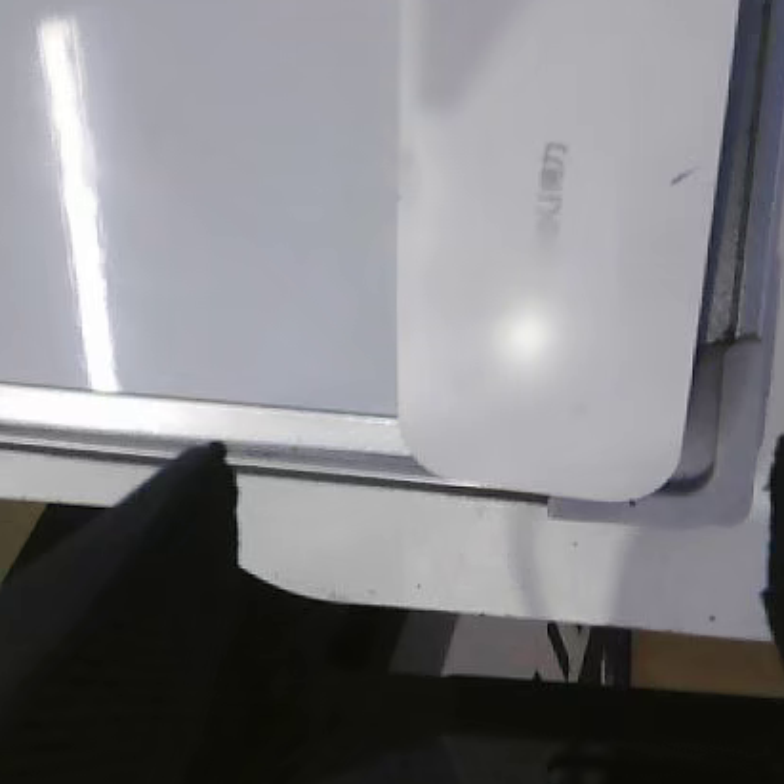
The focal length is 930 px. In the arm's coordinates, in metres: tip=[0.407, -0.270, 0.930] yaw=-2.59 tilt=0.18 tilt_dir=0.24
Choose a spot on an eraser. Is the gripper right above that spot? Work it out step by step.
Eraser: at (561, 166)
Spot straight below the gripper: (548, 309)
Gap right in the image ≈ 0.001 m
Gap up in the image ≈ 0.029 m
Image right, in the arm's axes = (cos(yaw), sin(yaw)) = (cos(-2.59), sin(-2.59)) = (-0.852, -0.524)
Image up, in the arm's axes = (-sin(yaw), cos(yaw)) = (0.524, -0.852)
Move = gap right * image right + gap up * image up = 0.001 * (-0.852, -0.524) + 0.029 * (0.524, -0.852) = (0.014, -0.025) m
Target = tip + move = (0.407, -0.270) + (0.014, -0.025) = (0.421, -0.295) m
Distance to move = sqrt(0.014^2 + (-0.025)^2) = 0.029 m
Lined up (within 0.02 m)? 0.029 >= 0.02, so no
